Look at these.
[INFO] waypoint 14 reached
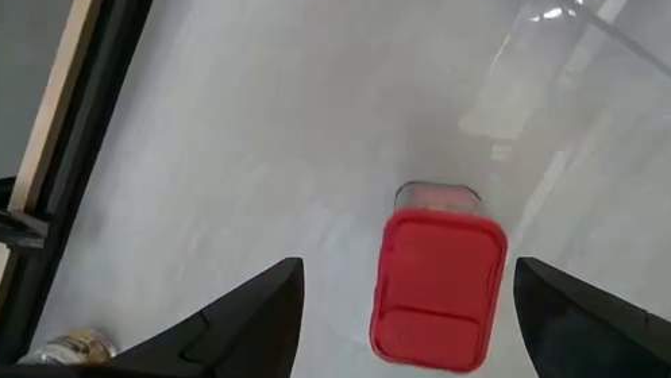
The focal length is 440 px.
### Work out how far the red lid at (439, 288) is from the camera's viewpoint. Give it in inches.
approx. 6.4 inches

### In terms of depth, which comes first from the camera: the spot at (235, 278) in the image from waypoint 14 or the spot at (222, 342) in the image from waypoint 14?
the spot at (222, 342) in the image from waypoint 14

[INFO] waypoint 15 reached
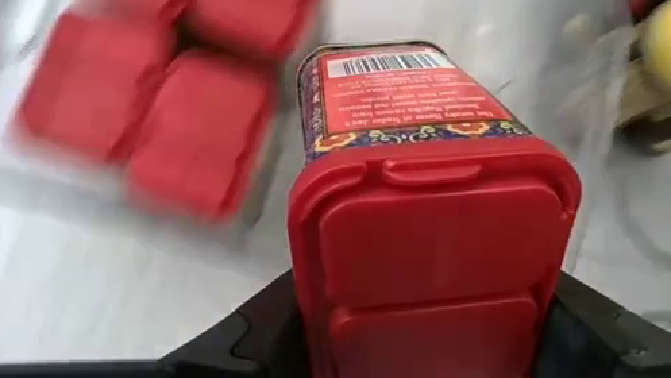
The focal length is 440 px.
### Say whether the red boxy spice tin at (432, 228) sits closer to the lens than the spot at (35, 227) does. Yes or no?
yes

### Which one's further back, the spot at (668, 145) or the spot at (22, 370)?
the spot at (668, 145)

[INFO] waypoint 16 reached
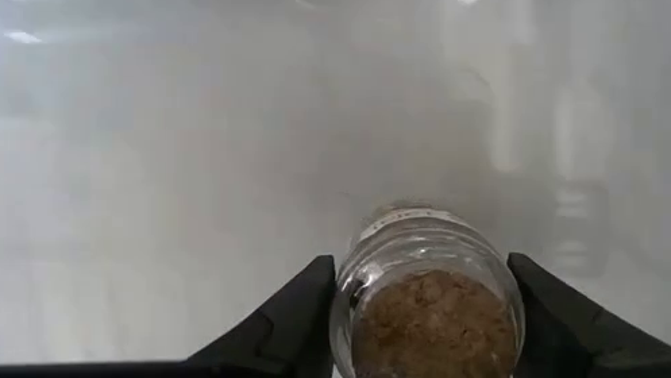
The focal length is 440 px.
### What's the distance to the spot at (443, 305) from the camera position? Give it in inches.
approx. 3.0 inches

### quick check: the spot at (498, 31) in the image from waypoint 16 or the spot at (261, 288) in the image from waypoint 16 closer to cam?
the spot at (498, 31) in the image from waypoint 16

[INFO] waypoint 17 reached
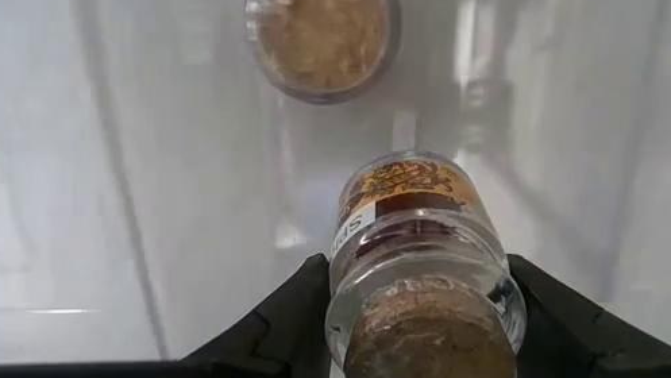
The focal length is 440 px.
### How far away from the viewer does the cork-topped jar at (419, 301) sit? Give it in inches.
approx. 2.9 inches

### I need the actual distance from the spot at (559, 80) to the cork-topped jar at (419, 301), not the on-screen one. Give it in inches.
approx. 5.0 inches

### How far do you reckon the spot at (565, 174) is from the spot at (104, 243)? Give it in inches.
approx. 7.9 inches

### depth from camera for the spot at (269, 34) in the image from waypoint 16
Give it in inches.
approx. 5.9 inches

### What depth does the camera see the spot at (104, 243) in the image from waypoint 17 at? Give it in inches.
approx. 7.9 inches

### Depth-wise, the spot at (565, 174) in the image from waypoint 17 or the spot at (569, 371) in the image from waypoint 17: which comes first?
the spot at (569, 371) in the image from waypoint 17

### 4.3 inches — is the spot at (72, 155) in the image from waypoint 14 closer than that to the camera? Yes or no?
no

